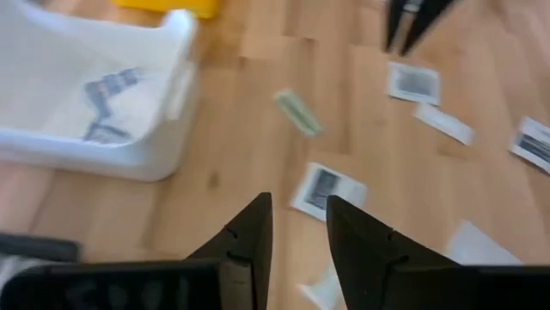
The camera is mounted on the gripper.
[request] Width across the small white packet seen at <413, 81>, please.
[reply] 5.9 cm
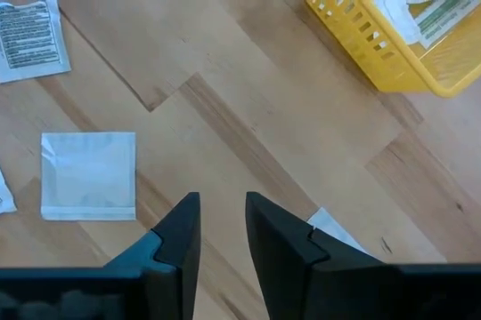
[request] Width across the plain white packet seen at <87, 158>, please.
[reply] 6.3 cm
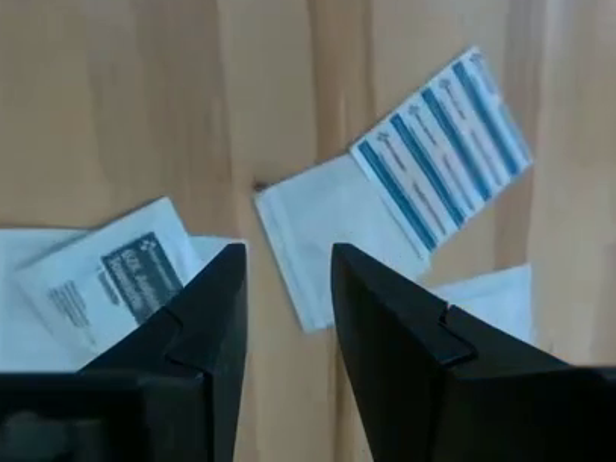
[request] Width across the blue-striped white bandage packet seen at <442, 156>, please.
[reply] 6.3 cm
